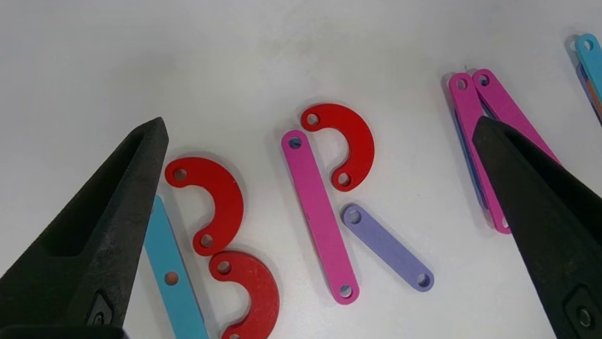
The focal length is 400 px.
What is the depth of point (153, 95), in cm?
29.0
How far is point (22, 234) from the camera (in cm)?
26.9
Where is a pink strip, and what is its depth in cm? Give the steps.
Pixel: (305, 174)
Endpoints: (290, 131), (349, 303)
Span in pixels = √((349 - 290)² + (303 - 131)²) = 182 px
True span ≈ 13.1 cm
Distance = focal length × true span / span in pixels = 400 × 13.1 / 182 = 28.8 cm
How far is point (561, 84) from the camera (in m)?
0.334
